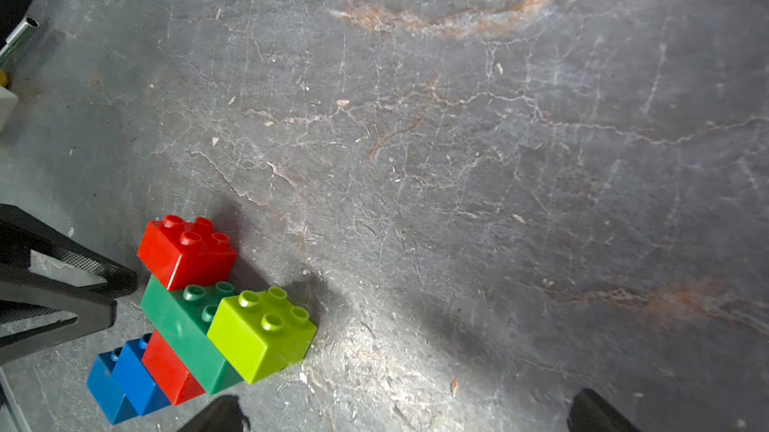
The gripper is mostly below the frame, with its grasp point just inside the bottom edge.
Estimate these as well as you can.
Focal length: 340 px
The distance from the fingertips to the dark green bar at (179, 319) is 4.9 inches.
